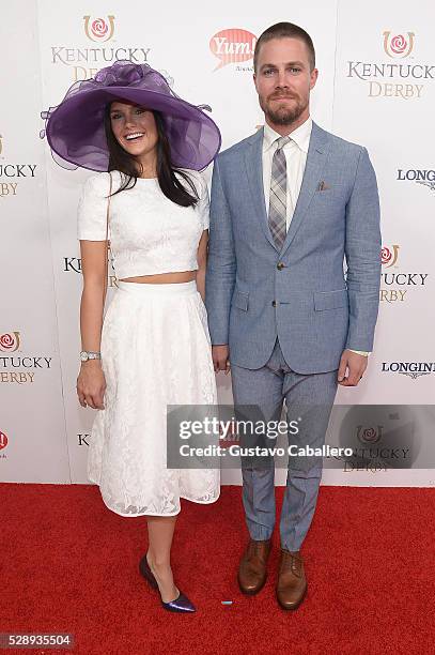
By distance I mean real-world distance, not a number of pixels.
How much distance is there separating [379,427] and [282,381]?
3.66ft

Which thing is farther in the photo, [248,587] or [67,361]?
[67,361]

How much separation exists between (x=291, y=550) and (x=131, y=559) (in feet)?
2.29

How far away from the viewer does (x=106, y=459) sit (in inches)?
79.4

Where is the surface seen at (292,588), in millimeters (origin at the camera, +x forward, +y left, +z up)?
(2195, -287, -999)

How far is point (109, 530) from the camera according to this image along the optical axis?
2.67m

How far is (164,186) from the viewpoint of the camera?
1.94 m

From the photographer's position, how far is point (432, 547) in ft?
8.27

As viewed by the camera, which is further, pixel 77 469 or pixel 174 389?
pixel 77 469

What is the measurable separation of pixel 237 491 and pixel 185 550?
0.57 m

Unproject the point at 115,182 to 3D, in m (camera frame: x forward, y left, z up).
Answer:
(1.90, 0.34, 0.48)

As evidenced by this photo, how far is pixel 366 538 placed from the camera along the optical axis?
2586 mm

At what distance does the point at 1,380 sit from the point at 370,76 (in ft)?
7.68

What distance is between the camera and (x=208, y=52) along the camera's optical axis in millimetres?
2533

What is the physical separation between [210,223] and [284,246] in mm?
334

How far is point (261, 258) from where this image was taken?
1.99 m

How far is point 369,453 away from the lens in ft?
10.0

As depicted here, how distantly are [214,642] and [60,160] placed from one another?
1950mm

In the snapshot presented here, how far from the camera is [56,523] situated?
2738 millimetres

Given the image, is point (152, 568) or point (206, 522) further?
point (206, 522)

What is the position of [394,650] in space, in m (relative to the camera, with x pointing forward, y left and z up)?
(1.99, -0.62, -1.12)
